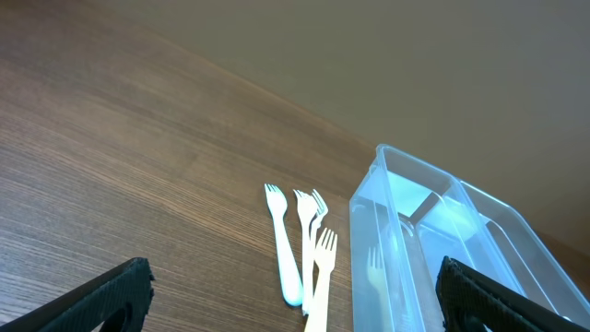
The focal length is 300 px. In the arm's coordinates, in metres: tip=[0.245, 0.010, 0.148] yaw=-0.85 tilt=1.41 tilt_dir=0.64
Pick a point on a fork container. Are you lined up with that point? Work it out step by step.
Fork container: at (425, 218)
Where the gripper would land, going straight down: below the image
Error right in the image: about 0.297 m
Error up in the image: about 0.274 m
Image right, in the arm's axes = (cos(yaw), sin(yaw)) = (cos(-0.85), sin(-0.85)) = (0.660, -0.751)
Image up, in the arm's axes = (-sin(yaw), cos(yaw)) = (0.751, 0.660)
Move = error right * image right + error up * image up = 0.297 * (0.660, -0.751) + 0.274 * (0.751, 0.660) = (0.402, -0.042) m
Goal = tip + move = (0.245, 0.010) + (0.402, -0.042) = (0.647, -0.032) m
Length of the move = sqrt(0.402^2 + (-0.042)^2) = 0.404 m
Lined up (within 0.02 m)? 0.404 >= 0.02, so no
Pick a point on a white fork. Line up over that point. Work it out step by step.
White fork: at (306, 202)
Where the gripper would land, going straight down: below the image
Error right in the image: about 0.089 m
Error up in the image: about 0.217 m
Image right, in the arm's axes = (cos(yaw), sin(yaw)) = (cos(-0.85), sin(-0.85)) = (0.660, -0.751)
Image up, in the arm's axes = (-sin(yaw), cos(yaw)) = (0.751, 0.660)
Move = error right * image right + error up * image up = 0.089 * (0.660, -0.751) + 0.217 * (0.751, 0.660) = (0.222, 0.076) m
Goal = tip + move = (0.245, 0.010) + (0.222, 0.076) = (0.467, 0.086) m
Length of the move = sqrt(0.222^2 + 0.076^2) = 0.235 m
Lined up before the move (within 0.02 m)? 0.235 >= 0.02, so no
